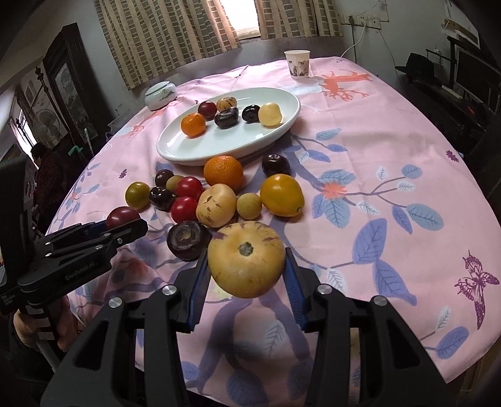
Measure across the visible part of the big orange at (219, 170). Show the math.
Actual size ≈ 4.6 cm
Edges: (204, 166), (243, 176)
Size in pixels = √((243 − 204)² + (176 − 166)²) = 40 px
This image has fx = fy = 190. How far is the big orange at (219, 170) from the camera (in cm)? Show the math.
Distance = focal length × actual size / size in pixels = 190 × 4.6 / 40 = 21.8 cm
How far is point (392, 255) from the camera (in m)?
0.123
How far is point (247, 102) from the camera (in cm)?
36.4
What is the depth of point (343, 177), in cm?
19.3
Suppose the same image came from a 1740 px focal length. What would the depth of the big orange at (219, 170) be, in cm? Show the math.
Distance = focal length × actual size / size in pixels = 1740 × 4.6 / 40 = 200.1 cm
